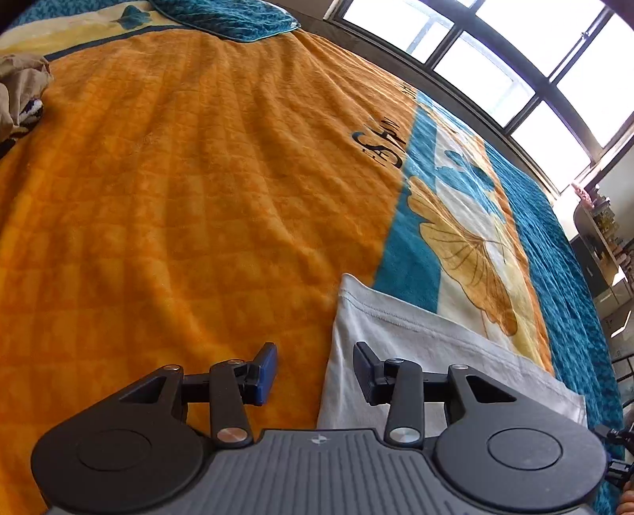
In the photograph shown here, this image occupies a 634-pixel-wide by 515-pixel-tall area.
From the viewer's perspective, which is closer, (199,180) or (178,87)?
(199,180)

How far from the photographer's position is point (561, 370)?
0.305 m

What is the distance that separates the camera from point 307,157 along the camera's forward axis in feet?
0.964

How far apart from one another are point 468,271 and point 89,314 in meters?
0.339

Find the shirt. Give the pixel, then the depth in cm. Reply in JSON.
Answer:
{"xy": [416, 349], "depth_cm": 20.1}

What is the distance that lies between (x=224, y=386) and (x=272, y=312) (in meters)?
0.093

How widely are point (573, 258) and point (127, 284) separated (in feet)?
3.425

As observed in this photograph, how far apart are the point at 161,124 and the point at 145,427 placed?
28.6 centimetres

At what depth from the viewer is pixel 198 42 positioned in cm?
40.8

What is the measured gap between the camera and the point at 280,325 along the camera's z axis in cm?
17.2

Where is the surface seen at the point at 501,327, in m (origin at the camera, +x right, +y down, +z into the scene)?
(0.196, 0.053, 0.272)

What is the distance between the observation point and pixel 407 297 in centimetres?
22.9

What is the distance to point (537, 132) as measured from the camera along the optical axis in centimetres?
129.7

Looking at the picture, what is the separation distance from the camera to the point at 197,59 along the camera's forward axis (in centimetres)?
36.2

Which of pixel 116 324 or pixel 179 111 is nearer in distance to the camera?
pixel 116 324

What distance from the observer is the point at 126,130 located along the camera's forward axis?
0.686 feet

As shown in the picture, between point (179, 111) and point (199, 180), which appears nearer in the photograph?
point (199, 180)

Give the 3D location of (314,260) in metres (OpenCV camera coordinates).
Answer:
(-0.004, -0.013, 0.211)
